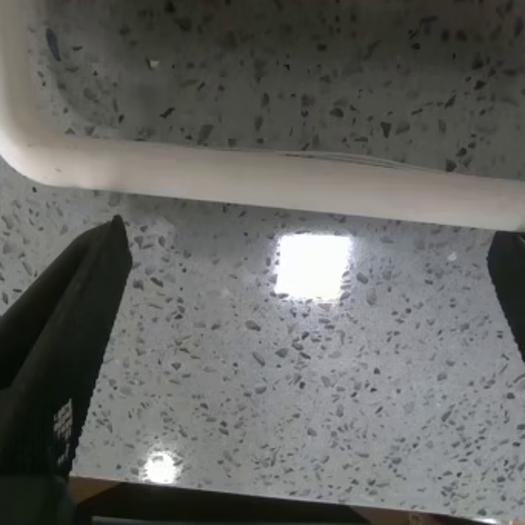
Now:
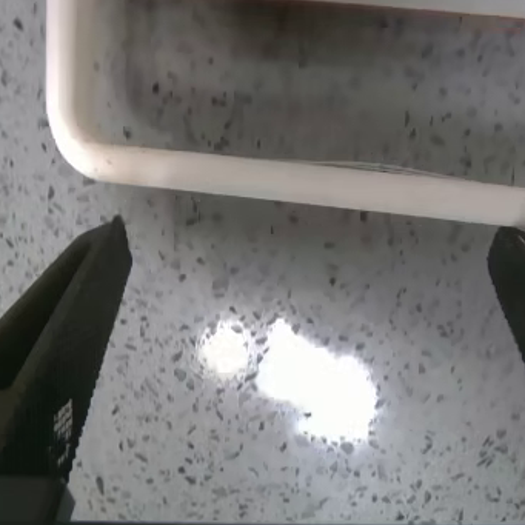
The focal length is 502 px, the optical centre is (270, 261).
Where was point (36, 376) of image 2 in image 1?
on the gripper
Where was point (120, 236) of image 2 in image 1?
on the gripper
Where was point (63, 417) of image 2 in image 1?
on the gripper
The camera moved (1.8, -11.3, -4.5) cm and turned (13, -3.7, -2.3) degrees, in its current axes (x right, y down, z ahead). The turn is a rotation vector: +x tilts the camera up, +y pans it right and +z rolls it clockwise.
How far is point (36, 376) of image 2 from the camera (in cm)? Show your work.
Match in image 1: it moves with the camera, so can't triangulate
Depth ~ 8.0 cm
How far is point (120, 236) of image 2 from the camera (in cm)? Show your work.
Match in image 1: it moves with the camera, so can't triangulate
Depth ~ 12.2 cm
